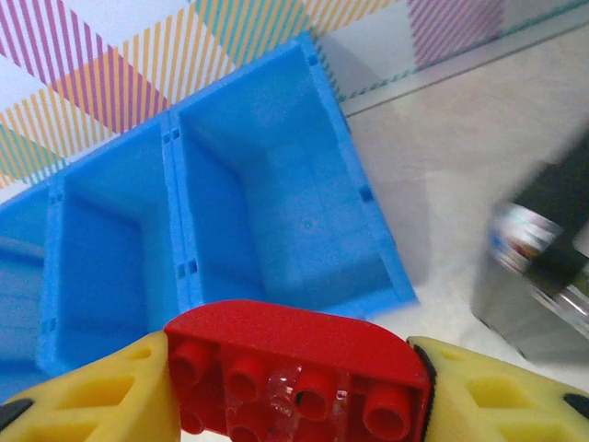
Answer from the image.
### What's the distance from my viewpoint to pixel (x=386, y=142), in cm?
about 37.5 cm

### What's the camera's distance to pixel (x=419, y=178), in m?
about 0.349 m

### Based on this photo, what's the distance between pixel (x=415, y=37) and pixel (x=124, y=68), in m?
about 0.296 m

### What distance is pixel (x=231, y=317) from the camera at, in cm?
about 8.6 cm

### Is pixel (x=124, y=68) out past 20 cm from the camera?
yep

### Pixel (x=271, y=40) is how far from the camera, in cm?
about 35.1 cm

